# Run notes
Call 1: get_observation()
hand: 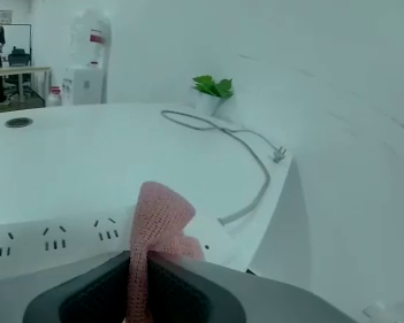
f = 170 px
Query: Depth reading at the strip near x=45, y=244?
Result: 85 millimeters
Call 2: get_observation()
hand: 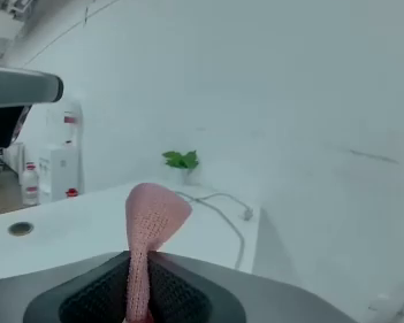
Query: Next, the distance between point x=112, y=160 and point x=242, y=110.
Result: 932 millimeters
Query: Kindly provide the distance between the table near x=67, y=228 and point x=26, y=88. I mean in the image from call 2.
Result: 397 millimeters
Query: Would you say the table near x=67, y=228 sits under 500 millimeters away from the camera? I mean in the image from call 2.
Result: Yes
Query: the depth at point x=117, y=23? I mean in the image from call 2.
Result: 1026 millimeters
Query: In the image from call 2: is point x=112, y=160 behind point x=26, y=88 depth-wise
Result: Yes
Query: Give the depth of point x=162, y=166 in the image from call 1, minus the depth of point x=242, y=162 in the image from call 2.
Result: -568 millimeters
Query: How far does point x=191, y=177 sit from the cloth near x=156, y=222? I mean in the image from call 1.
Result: 199 millimeters
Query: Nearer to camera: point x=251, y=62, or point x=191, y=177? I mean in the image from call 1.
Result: Point x=191, y=177
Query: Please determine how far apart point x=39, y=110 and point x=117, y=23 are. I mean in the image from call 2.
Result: 1586 millimeters
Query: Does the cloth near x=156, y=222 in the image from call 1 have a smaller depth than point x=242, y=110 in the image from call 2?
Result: Yes
